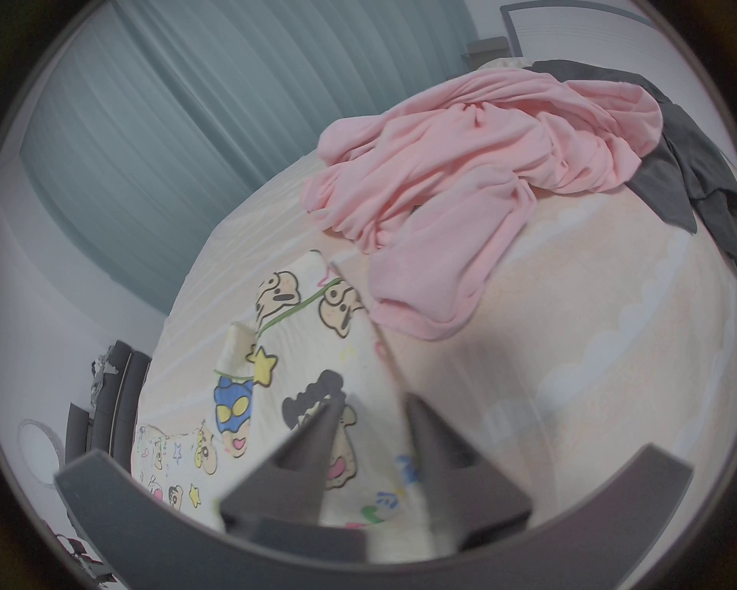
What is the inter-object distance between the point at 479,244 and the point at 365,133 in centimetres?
15.2

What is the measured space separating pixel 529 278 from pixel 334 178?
0.609ft

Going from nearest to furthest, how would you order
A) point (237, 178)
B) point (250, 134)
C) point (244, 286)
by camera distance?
point (244, 286) → point (250, 134) → point (237, 178)

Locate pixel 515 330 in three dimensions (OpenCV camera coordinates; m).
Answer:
(0.073, 0.017, 0.083)

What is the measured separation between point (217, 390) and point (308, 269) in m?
0.113

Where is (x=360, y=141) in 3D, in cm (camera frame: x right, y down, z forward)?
(-0.7, -14.3, 15.7)

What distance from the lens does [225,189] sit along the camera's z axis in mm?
972

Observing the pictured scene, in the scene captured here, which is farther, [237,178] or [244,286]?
[237,178]

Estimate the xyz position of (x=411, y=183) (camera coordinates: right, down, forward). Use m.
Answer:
(0.026, -0.066, 0.107)

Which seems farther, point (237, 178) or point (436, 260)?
point (237, 178)

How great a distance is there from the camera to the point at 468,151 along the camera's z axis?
9.1 centimetres

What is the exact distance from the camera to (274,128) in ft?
2.686

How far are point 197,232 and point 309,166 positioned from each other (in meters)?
1.191

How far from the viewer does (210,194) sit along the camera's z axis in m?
0.962

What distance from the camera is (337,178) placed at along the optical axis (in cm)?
17.7

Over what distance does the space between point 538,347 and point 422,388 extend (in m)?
0.059

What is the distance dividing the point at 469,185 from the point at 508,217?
2.6 centimetres

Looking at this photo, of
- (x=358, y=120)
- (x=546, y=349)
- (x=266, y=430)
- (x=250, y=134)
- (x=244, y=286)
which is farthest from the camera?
(x=250, y=134)

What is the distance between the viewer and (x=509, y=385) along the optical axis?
7.2cm

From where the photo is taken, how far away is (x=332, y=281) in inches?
5.39

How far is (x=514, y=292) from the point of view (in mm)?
93

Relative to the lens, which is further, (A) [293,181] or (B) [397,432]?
(A) [293,181]

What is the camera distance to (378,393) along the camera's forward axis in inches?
3.74
